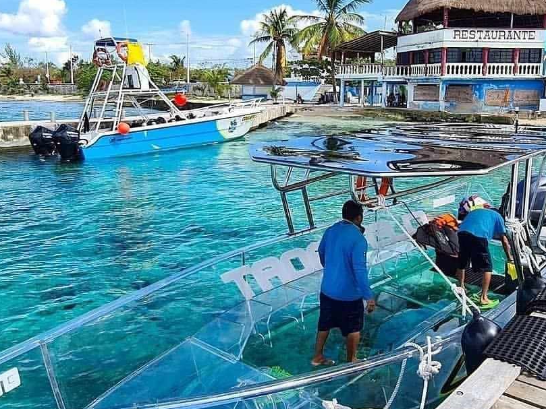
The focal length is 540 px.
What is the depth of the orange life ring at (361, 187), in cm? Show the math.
Edge pixels: (360, 175), (361, 201)
Physical size: about 33.7 cm
Apparent size = sqrt((361 - 360)^2 + (201 - 175)^2) = 26 px
Depth = focal length * physical size / apparent size = 540 * 33.7 / 26 = 699.9 cm
